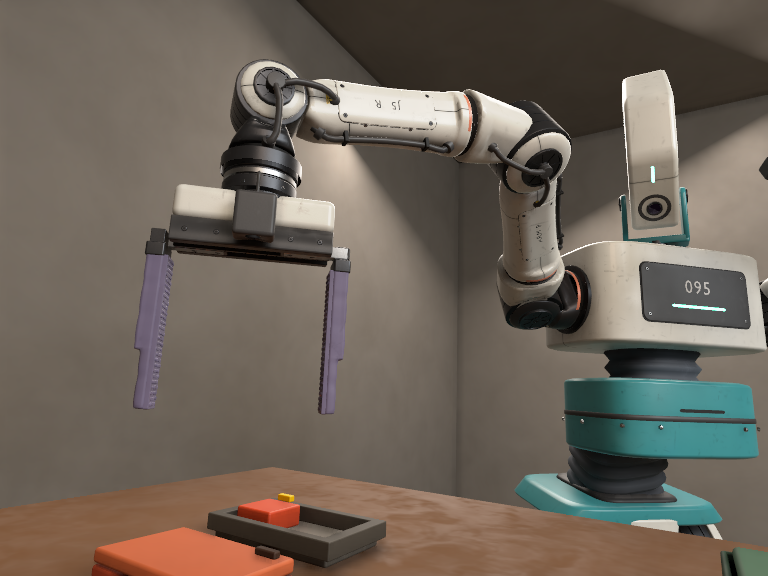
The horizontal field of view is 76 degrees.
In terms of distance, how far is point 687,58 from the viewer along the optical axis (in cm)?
237.8

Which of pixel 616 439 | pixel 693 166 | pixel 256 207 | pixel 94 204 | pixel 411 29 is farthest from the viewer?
pixel 693 166

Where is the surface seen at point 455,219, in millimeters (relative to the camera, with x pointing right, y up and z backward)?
(502, 481, -3437)

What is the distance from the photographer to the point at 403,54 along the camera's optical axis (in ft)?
7.977

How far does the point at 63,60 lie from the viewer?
1282 millimetres

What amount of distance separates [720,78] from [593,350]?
7.970 feet

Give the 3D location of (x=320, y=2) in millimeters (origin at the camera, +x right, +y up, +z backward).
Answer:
(-276, 1240, -2124)

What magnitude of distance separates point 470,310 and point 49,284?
2.522 meters

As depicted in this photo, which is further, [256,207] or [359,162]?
[359,162]

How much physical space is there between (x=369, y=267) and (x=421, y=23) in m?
1.149

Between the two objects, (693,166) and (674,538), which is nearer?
(674,538)

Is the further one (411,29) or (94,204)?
(411,29)

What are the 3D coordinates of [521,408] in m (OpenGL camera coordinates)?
(0.842, -0.738, -2.995)

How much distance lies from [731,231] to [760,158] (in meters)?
0.414

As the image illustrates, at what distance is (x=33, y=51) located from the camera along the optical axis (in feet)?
4.011

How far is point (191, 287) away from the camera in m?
1.562

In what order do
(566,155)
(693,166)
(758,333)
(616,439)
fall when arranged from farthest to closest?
(693,166)
(758,333)
(616,439)
(566,155)

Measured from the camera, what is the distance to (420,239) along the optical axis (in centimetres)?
295.4

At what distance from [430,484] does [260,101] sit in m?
2.769

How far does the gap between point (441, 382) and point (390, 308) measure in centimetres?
73.8

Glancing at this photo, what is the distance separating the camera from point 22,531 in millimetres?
374

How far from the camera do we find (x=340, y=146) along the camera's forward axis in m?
2.317

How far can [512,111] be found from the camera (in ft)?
1.712
